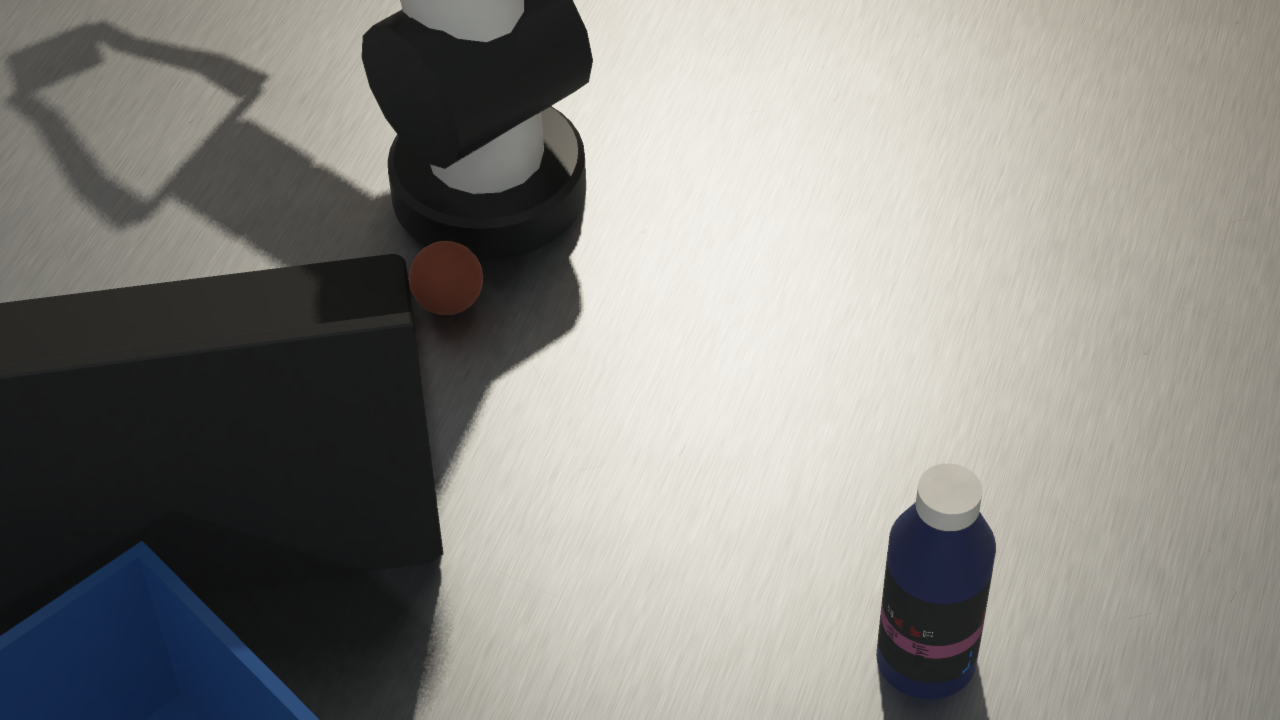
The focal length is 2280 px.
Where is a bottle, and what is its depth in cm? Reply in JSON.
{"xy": [936, 586], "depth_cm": 107.5}
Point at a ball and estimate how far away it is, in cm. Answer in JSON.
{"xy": [445, 278], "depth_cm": 129.4}
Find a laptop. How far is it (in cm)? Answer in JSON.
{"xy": [215, 431], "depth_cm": 108.0}
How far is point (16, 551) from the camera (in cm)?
113.4
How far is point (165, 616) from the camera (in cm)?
108.9
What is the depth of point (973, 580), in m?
1.077
